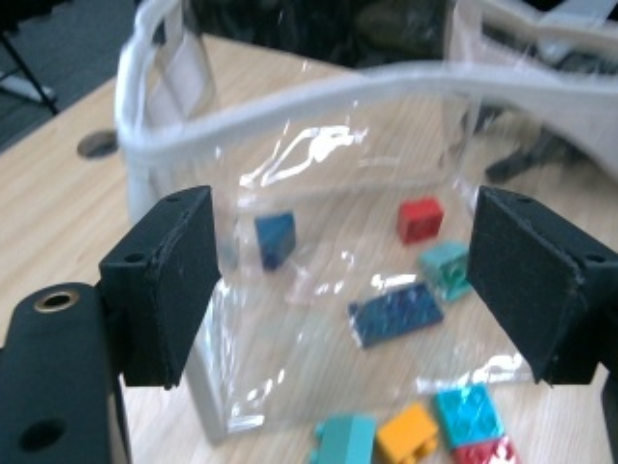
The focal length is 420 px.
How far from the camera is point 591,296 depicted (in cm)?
7.3

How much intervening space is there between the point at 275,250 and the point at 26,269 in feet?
0.697

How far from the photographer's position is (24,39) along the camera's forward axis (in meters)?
2.070

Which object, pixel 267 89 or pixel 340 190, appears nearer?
pixel 340 190

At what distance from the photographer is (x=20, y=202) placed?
1.323ft

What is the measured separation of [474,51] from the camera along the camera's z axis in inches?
9.14

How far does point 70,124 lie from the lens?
0.480m

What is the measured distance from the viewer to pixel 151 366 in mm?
80

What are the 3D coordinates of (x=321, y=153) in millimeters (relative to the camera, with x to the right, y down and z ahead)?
(13, -81, 434)

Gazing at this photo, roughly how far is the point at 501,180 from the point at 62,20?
254.4 cm

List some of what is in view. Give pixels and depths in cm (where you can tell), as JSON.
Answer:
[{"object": "desk", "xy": [6, 223], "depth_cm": 38.7}, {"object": "clear pouch", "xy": [199, 116]}, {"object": "orange brick", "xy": [410, 432], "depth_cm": 23.3}, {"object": "blue brick", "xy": [277, 238], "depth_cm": 32.3}, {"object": "red brick", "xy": [420, 219], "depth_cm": 33.4}, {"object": "dark blue plate", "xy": [396, 314], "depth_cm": 31.1}]

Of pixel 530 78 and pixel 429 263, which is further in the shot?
pixel 429 263

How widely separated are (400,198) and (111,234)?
0.264m

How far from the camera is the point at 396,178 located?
0.408m

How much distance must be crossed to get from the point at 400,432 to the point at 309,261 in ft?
0.501

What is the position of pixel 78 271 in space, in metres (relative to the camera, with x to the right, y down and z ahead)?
(-0.191, 0.033, 0.350)

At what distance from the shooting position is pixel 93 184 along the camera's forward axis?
0.415m

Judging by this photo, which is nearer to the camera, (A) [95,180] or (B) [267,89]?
(A) [95,180]
